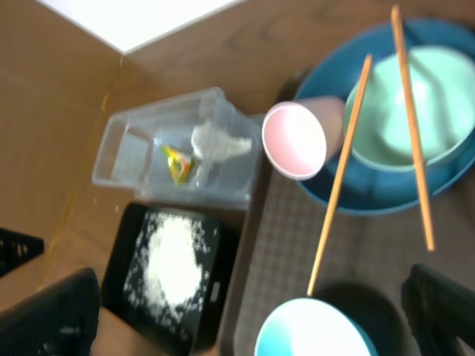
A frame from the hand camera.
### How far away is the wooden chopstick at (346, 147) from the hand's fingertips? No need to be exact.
approx 24 centimetres

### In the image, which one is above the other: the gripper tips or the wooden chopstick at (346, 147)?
In the image, the wooden chopstick at (346, 147) is above the gripper tips.

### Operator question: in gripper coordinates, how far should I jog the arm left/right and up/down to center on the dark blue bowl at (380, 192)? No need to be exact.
You'd move 14 centimetres right and 8 centimetres down.

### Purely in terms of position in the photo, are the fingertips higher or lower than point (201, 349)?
In the photo, the fingertips appear higher than point (201, 349).

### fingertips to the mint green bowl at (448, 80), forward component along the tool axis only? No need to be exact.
23 centimetres more.

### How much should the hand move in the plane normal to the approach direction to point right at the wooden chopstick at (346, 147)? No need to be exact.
You'd move 9 centimetres right and 3 centimetres down.

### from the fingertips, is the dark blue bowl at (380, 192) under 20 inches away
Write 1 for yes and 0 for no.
1

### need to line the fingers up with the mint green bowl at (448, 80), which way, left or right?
Pretty sure it's right.

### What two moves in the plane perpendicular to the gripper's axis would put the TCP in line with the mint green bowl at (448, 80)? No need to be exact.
Shift 18 centimetres right and 3 centimetres up.

